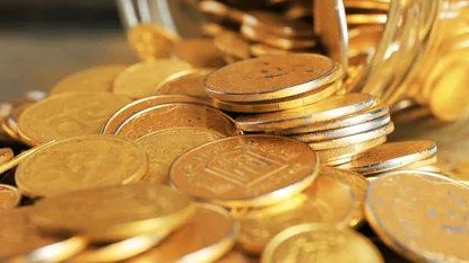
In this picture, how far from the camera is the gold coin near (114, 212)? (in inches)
6.5 inches
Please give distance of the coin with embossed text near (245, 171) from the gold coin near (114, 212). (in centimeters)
2.5 centimeters
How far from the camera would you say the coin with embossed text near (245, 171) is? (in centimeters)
18.1 centimeters
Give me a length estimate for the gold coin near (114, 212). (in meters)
0.023 meters
